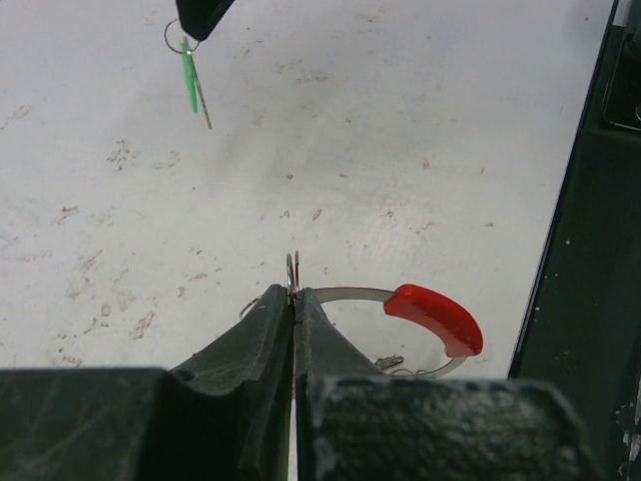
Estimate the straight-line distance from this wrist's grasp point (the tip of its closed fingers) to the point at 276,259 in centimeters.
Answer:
16.4

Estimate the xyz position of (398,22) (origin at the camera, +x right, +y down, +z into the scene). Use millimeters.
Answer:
(80, -225, 451)

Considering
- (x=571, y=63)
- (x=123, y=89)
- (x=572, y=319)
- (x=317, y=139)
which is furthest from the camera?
(x=123, y=89)

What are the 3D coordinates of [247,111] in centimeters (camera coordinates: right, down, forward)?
(-6.7, -11.8, 39.7)

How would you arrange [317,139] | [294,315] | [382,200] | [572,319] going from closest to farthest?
1. [294,315]
2. [572,319]
3. [382,200]
4. [317,139]

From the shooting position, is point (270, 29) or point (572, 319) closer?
point (572, 319)

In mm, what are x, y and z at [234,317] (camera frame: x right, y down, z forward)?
(-58, 52, 290)

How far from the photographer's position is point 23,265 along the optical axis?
327mm

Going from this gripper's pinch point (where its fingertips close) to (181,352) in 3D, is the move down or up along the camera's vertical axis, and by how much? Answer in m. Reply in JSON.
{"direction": "down", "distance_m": 0.054}

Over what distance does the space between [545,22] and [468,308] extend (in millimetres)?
325

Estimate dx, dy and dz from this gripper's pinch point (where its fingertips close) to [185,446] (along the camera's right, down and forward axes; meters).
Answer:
(-0.004, 0.002, -0.106)

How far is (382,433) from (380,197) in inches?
12.17

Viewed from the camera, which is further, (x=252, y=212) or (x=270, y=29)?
(x=270, y=29)

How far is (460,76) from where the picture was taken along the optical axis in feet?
1.311

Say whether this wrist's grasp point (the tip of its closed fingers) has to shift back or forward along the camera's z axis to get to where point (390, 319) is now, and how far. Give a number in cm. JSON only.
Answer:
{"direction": "forward", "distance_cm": 13.3}

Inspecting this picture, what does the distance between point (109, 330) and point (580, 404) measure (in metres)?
0.297

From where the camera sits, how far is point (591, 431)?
23.7 cm

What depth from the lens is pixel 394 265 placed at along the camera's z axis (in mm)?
302

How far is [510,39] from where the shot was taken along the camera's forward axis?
1.383 ft

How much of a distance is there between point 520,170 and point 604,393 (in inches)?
6.57

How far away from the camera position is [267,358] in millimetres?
84

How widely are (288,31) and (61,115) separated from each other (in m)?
0.247

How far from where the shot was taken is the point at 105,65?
0.457 metres

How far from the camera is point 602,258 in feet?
0.959

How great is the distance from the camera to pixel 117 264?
320 mm

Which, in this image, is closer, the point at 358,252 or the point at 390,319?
the point at 390,319

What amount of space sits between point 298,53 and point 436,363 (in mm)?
329
